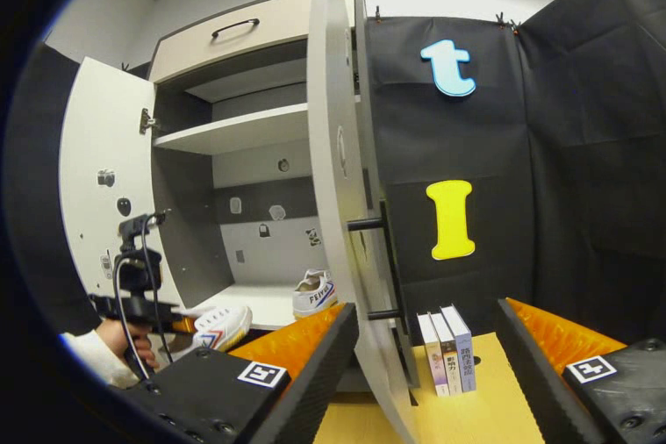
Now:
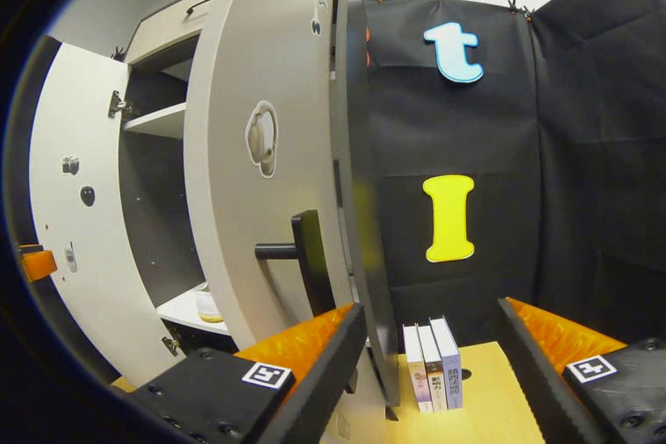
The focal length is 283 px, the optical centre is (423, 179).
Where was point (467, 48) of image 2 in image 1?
[460, 64]
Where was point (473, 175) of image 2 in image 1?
[471, 179]
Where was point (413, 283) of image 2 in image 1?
[420, 280]
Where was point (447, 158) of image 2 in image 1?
[446, 165]
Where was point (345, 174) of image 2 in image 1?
[373, 181]
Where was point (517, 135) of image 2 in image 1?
[508, 141]
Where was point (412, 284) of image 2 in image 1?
[419, 281]
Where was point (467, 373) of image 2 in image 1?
[477, 359]
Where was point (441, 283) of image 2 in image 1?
[446, 279]
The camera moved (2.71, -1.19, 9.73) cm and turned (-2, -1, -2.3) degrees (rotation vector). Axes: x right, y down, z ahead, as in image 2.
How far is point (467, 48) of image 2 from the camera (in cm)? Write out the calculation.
Match in image 1: (460, 64)
Lens distortion: too large to triangulate
Depth by eye ≈ 94.8 cm
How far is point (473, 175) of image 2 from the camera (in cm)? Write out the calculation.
Match in image 1: (471, 179)
Lens distortion: small
With the camera's turn undone = (471, 179) rotated by (2, 1, 2.3) degrees = (476, 171)
Shift in y = 171 − 175 = -4 px, too small to triangulate
Depth by eye ≈ 94.8 cm
